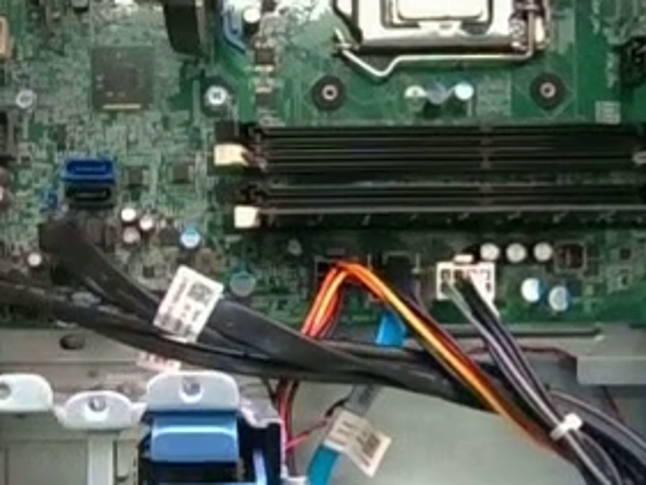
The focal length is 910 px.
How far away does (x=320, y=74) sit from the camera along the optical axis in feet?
1.06

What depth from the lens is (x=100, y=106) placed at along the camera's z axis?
0.31 meters

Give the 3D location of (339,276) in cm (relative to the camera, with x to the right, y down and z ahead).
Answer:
(0.4, 1.1, 28.4)

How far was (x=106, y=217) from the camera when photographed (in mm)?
308

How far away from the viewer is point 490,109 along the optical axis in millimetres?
330

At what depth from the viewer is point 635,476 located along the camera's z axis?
0.854ft

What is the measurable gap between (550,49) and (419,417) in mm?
137

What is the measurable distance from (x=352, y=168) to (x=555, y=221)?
0.07 m

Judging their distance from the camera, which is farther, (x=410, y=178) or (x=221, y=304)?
(x=410, y=178)

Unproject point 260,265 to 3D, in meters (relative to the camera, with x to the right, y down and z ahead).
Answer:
(-0.022, 0.008, 0.314)

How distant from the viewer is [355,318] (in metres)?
0.30

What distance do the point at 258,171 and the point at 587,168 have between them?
0.365 feet

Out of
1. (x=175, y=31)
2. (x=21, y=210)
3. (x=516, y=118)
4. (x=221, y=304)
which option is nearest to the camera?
(x=221, y=304)

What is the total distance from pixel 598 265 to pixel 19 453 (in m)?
0.21

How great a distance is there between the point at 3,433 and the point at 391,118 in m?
0.18

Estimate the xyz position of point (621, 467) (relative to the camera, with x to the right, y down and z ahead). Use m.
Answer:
(0.084, 0.064, 0.264)

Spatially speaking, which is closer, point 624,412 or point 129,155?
point 129,155

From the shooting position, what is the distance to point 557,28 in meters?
0.34

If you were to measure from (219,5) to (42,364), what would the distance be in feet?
0.45

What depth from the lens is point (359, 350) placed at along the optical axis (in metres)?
0.26

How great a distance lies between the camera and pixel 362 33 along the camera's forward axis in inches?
12.76

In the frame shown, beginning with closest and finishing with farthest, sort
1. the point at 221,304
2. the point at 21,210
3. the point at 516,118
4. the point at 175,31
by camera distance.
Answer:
the point at 221,304
the point at 175,31
the point at 21,210
the point at 516,118

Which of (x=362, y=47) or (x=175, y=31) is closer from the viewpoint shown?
(x=175, y=31)
